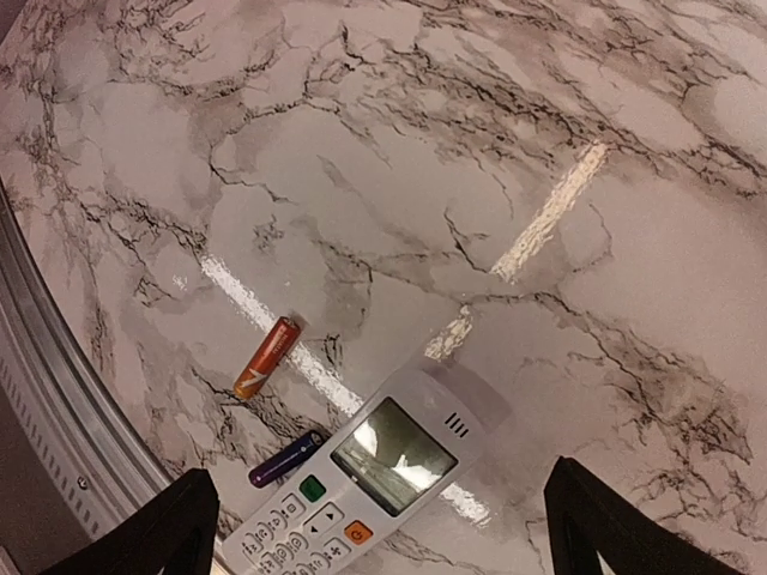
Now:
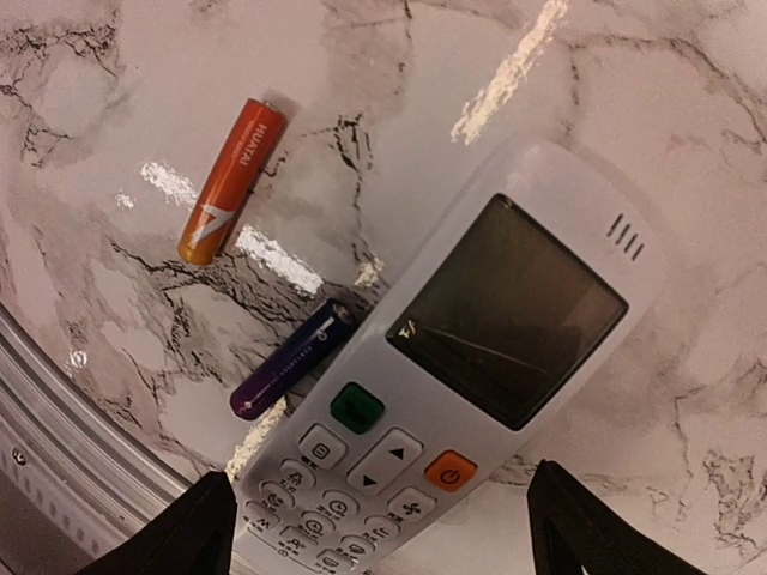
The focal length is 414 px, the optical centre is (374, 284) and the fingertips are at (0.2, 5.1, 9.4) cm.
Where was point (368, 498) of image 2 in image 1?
[313, 540]
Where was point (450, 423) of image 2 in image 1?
[359, 505]
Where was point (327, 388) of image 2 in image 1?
[299, 476]
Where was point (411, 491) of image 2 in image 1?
[336, 540]
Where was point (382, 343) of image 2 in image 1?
[328, 458]
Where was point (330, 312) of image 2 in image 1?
[309, 437]
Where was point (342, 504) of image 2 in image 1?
[298, 541]
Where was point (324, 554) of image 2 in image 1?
[285, 574]
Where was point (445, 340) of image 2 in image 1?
[359, 462]
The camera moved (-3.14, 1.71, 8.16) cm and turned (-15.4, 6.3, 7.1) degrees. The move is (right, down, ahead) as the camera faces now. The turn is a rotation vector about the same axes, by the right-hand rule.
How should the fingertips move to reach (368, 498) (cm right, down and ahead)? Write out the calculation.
In image 1: (313, 540)
Lens distortion: too large to triangulate
Depth by eye ≈ 9.2 cm
Right of the camera ≈ -0.1 cm
Down from the camera ≈ 5.2 cm
Offset = (right, down, depth) - fingertips = (-0.1, 5.2, 9.2) - (0.2, 5.1, 9.4) = (-0.3, 0.1, -0.2) cm
Would the fingertips close on that exact spot? yes
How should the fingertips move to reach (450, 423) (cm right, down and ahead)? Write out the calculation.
In image 1: (359, 505)
Lens distortion: large, but it mostly cancels out here
With the camera's turn undone = (359, 505) rotated by (15.4, -6.3, -7.1) degrees = (335, 381)
Shift in x = 335 - 450 = -115 px
Pixels from centre = 335 - 374 = -39 px
Depth = (focal length * move right - pixels from centre * move ahead) / shift = (414 * (-3.14) - (-39) * 8.16) / (-115) = (-1299.96 - (-318.24)) / (-115) = -981.72 / (-115) = 8.5 cm
Right of the camera ≈ 1.7 cm
Down from the camera ≈ 3.0 cm
Offset = (right, down, depth) - fingertips = (1.7, 3.0, 8.5) - (0.2, 5.1, 9.4) = (1.5, -2.1, -0.9) cm
Would the fingertips close on that exact spot? no
